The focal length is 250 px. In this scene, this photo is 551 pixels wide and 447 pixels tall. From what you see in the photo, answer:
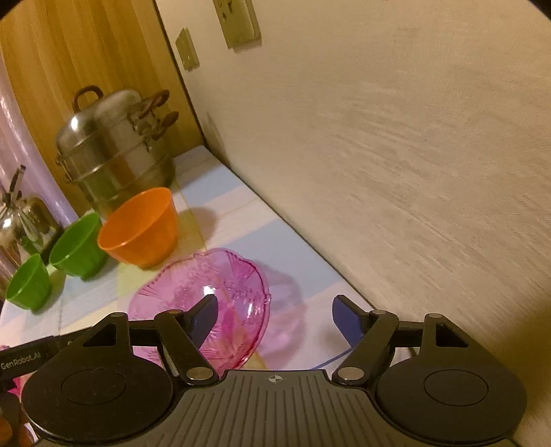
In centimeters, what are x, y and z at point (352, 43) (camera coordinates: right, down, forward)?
(4.3, -10.6, 10.7)

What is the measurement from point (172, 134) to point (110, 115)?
31.5 centimetres

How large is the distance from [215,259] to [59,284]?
46.5cm

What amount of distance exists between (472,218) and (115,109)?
0.596 m

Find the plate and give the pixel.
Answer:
(207, 292)

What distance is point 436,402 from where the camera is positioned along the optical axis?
0.132ft

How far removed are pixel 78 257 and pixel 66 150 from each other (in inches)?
10.24

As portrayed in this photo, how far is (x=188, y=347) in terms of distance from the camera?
0.067 m

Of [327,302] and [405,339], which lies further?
[327,302]

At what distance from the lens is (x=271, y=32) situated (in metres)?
0.162

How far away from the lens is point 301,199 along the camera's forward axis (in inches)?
11.91

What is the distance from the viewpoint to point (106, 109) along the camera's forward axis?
0.409m

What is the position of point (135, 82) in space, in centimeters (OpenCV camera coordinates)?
(-40.5, -45.1, 57.5)

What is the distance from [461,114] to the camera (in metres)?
0.078

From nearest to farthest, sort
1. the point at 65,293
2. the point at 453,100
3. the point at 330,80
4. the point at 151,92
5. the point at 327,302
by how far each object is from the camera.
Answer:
the point at 453,100 → the point at 330,80 → the point at 327,302 → the point at 65,293 → the point at 151,92

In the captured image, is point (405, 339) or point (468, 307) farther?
point (468, 307)

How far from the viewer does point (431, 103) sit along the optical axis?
9.0 cm

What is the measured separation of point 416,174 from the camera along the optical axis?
0.125 m
